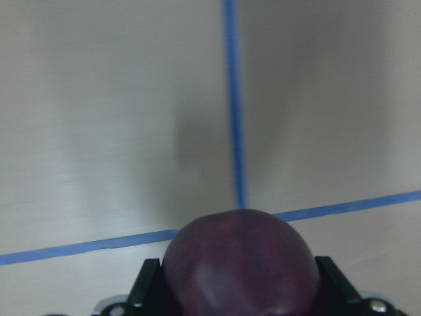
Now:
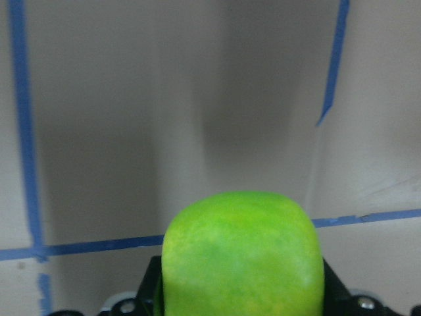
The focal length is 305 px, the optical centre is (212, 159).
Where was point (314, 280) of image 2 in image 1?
moved
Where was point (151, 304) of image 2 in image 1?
on the gripper
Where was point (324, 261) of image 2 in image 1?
on the gripper
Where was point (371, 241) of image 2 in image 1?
out of view
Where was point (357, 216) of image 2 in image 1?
out of view
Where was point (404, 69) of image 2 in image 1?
out of view
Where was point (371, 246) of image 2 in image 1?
out of view
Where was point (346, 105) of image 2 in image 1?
out of view
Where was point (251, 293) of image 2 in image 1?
out of view
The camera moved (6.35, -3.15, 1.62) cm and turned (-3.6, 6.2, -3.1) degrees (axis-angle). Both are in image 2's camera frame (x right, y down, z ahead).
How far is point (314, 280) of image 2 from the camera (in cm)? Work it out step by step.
Match in image 1: it moved, so can't triangulate
Estimated depth ≈ 13.3 cm
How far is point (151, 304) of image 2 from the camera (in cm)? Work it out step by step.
Match in image 1: it moves with the camera, so can't triangulate
Estimated depth ≈ 12.0 cm
